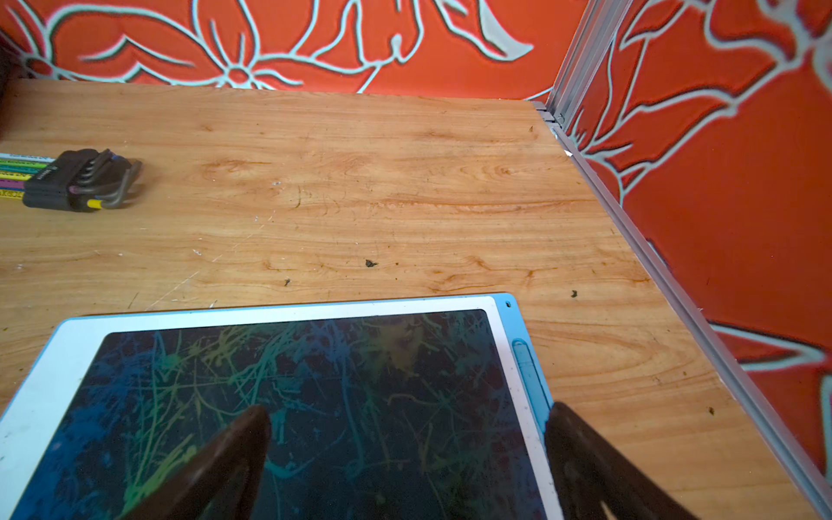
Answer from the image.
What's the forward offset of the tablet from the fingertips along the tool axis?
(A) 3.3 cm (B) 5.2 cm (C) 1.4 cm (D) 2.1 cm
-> (B) 5.2 cm
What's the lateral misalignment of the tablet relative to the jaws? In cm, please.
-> Left: 0.4 cm
